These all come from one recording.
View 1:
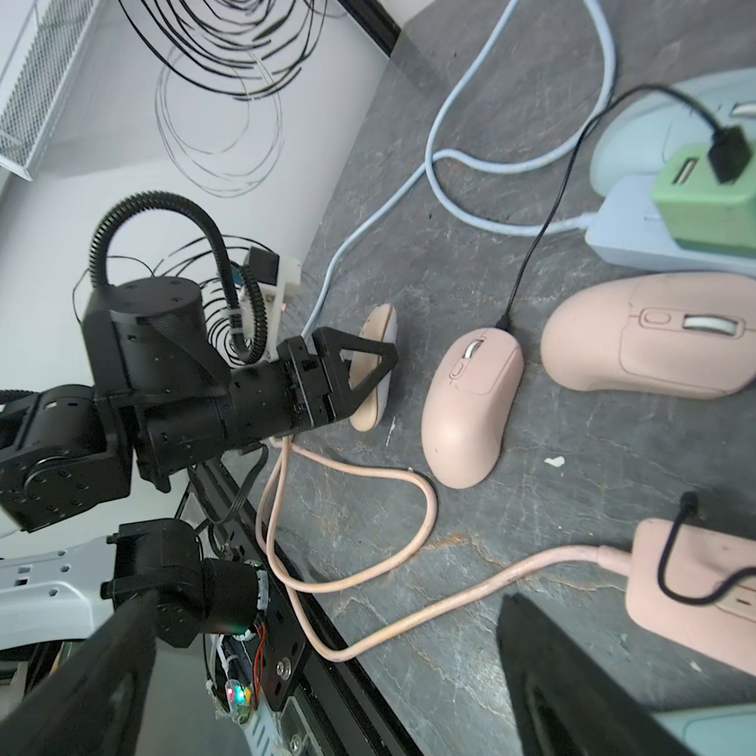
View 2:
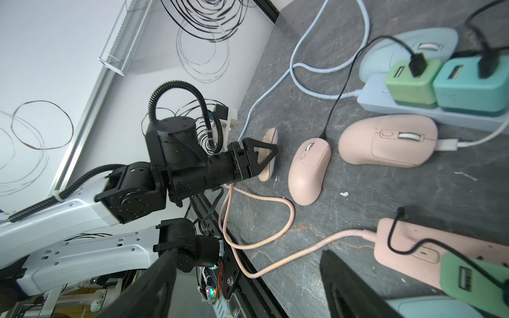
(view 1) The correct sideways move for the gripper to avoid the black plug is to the left.
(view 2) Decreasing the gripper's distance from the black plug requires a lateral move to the right.
